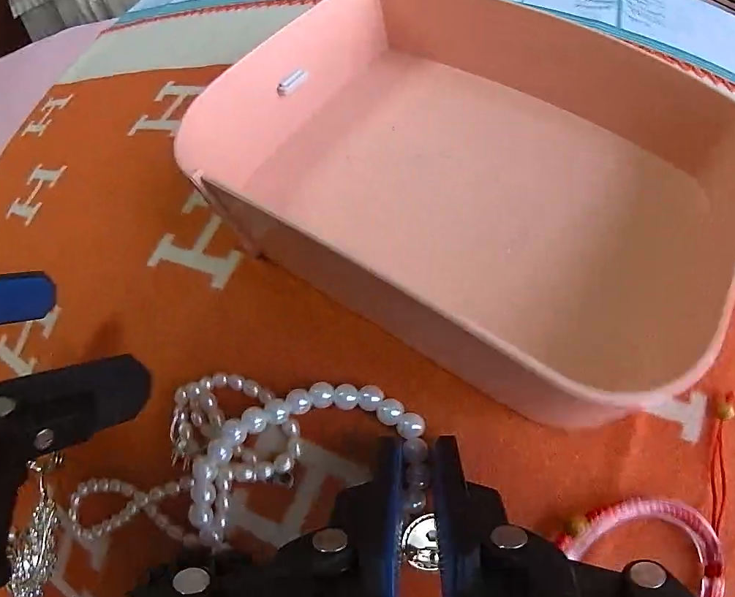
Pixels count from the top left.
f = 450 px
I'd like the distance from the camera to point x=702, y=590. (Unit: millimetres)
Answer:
85mm
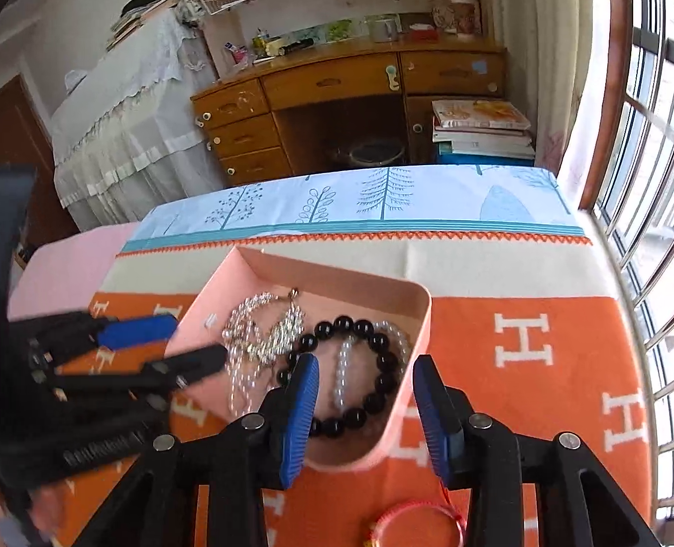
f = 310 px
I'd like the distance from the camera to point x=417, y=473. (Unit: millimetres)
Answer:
154mm
